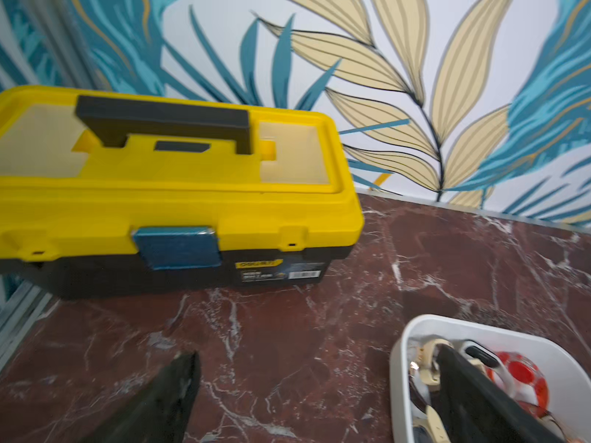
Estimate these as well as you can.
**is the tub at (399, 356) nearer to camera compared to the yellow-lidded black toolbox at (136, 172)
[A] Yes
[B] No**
B

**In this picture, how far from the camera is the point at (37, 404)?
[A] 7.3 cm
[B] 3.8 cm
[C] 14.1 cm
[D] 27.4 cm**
D

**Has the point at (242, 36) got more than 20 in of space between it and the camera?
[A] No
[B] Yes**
A

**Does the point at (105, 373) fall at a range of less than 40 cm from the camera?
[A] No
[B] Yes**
B

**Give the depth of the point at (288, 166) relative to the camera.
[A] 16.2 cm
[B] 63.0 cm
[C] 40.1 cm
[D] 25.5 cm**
D

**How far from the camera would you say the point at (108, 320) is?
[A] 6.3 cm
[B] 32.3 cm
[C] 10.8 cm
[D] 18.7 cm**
B

